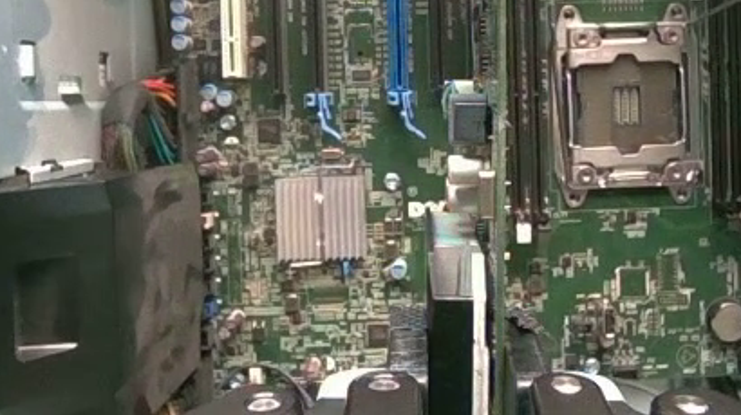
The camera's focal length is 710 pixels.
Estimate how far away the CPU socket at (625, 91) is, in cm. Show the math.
Physical size: about 8.4 cm
Opposite edges: (623, 24), (628, 188)
Size in pixels = sqrt((628 - 623)^2 + (188 - 24)^2) = 164 px
Distance from the camera = focal length * physical size / size in pixels = 710 * 8.4 / 164 = 36.4 cm
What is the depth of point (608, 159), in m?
0.36
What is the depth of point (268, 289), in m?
0.36
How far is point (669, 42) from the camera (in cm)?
36.2
